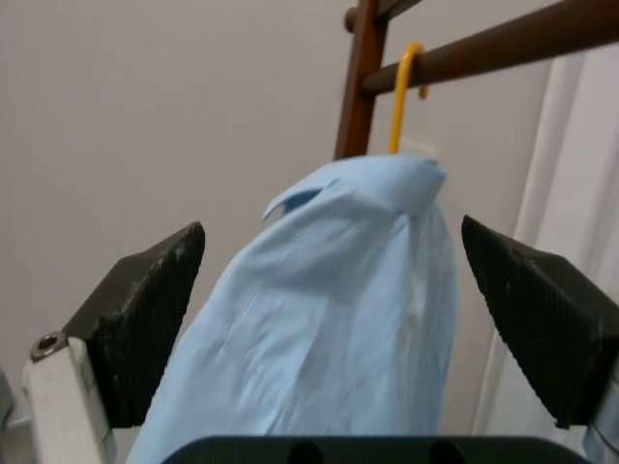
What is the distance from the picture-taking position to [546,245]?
1.789ft

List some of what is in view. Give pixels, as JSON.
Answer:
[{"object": "hanger hook", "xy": [398, 94]}, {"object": "rack bar", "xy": [503, 43]}]
